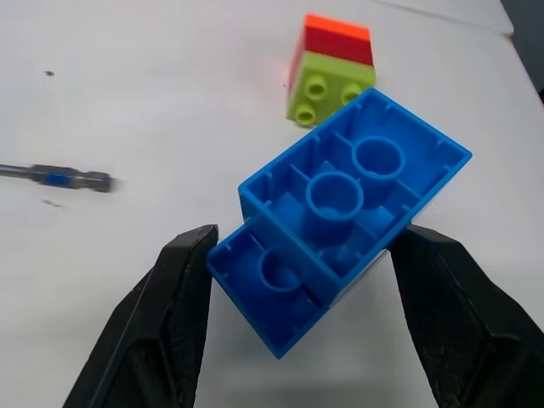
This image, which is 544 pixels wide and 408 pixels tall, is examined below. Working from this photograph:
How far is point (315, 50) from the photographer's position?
0.486 ft

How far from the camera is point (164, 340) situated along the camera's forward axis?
6.1 cm

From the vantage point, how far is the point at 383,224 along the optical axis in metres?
0.088

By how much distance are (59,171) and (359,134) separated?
112mm

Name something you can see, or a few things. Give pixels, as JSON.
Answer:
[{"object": "blue brick", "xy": [336, 212]}]

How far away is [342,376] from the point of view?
9.3 cm

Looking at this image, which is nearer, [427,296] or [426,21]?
[427,296]

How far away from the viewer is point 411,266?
0.290 feet

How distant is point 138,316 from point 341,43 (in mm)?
145

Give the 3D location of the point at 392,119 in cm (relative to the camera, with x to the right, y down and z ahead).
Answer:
(3.5, -2.4, 9.4)

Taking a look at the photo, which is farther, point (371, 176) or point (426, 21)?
point (426, 21)

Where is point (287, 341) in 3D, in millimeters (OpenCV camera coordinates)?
(5, 34, 83)

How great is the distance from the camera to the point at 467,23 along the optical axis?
10.48 inches

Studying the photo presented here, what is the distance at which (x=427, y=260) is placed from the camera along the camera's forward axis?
0.261 ft

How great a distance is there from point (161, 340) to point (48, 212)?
92mm

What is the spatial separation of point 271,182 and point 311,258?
23 millimetres

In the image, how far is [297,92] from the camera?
0.151 meters

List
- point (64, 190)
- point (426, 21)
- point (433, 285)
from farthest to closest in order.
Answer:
1. point (426, 21)
2. point (64, 190)
3. point (433, 285)
